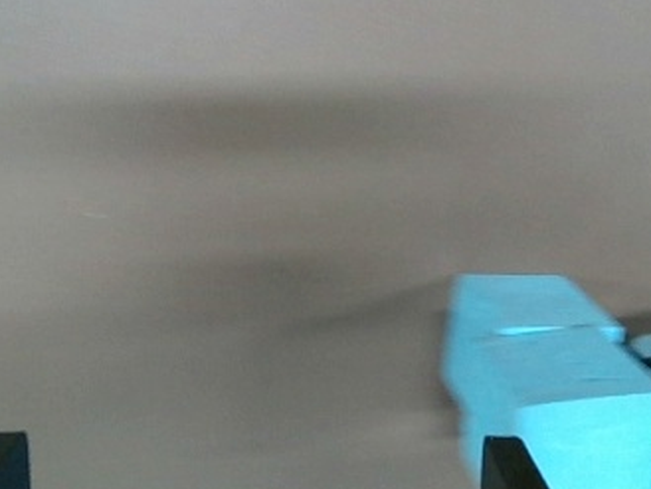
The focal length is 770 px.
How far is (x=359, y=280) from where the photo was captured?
39.7cm

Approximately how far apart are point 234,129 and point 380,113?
0.071 metres

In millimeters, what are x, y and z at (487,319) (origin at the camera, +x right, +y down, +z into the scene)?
(75, 34, 363)

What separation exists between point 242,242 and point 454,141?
116 mm

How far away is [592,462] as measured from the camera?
1.014 feet

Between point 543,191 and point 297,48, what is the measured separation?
0.486 feet

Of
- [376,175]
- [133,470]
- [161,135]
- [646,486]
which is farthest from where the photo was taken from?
[133,470]

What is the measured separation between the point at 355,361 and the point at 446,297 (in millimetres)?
58

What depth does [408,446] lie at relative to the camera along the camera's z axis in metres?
0.439

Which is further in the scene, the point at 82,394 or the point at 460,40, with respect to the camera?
the point at 82,394

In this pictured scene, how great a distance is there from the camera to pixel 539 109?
38.1cm

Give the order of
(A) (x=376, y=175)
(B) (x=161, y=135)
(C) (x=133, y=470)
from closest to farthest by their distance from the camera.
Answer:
(B) (x=161, y=135) < (A) (x=376, y=175) < (C) (x=133, y=470)

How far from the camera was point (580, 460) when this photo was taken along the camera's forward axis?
30.8cm

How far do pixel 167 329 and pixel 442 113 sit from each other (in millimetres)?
173

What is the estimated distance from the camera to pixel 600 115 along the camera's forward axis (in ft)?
1.274

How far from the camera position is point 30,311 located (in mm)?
372

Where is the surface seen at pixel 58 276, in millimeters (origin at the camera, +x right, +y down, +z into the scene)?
(-128, 15, 368)

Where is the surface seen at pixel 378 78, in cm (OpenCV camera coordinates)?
(2.5, -8.0, 36.1)

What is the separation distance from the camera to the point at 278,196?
37.3cm

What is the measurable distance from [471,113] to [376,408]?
0.167m

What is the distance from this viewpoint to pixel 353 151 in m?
0.372

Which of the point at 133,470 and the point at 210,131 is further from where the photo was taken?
the point at 133,470
